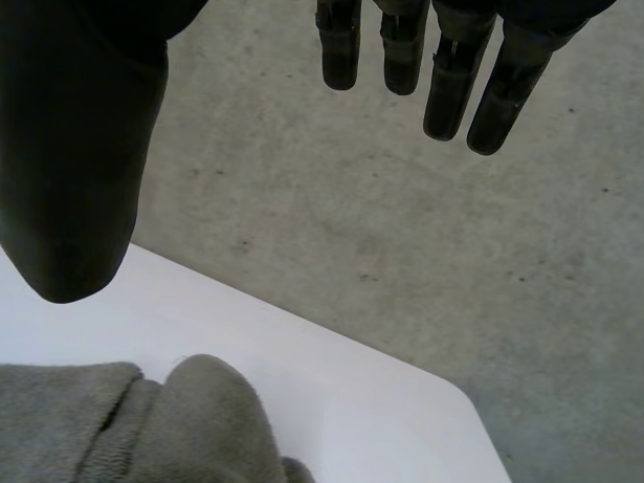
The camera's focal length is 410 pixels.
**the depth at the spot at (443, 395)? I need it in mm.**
644

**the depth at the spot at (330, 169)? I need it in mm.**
637

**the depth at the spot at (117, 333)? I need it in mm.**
480

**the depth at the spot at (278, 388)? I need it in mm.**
501

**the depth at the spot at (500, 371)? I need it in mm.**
698

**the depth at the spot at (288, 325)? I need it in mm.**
648

